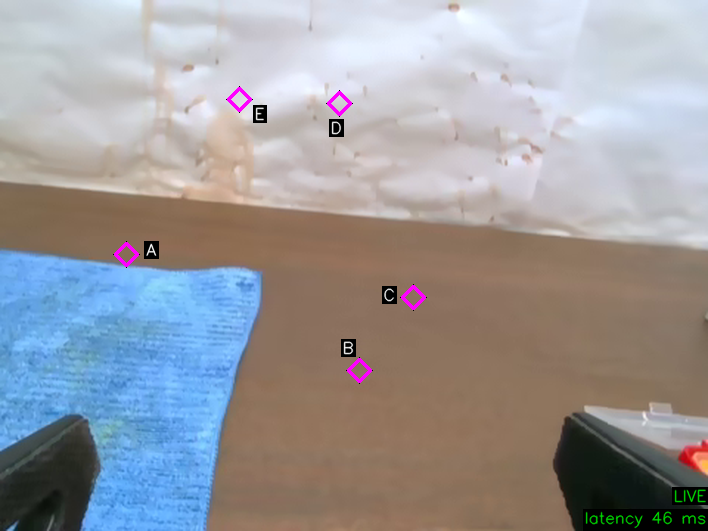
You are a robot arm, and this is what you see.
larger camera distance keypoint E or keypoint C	keypoint E
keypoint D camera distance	56.6 centimetres
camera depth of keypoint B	36.8 centimetres
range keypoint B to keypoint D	33.6 centimetres
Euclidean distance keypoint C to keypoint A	29.1 centimetres
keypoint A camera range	46.6 centimetres
